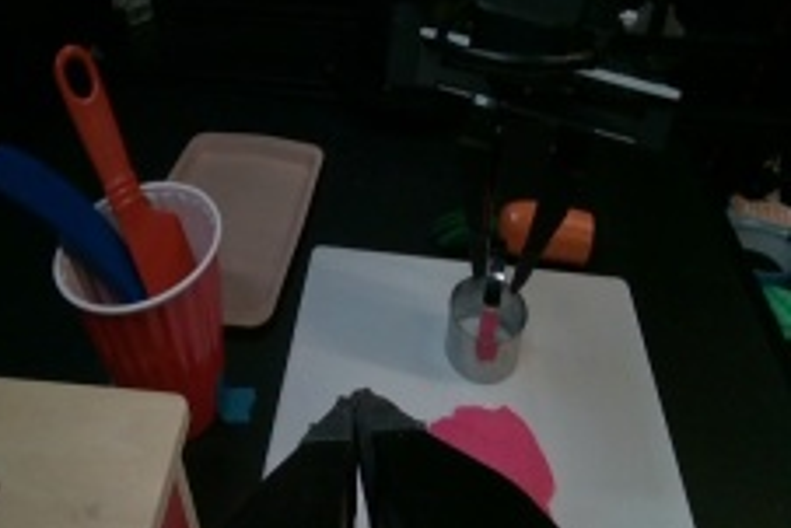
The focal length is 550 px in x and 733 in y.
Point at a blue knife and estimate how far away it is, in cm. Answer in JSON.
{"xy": [54, 190], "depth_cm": 30.1}
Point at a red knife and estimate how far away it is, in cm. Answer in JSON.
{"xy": [103, 134], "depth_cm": 32.0}
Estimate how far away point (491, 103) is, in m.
0.291
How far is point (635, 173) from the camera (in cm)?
54.5
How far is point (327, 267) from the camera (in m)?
0.469
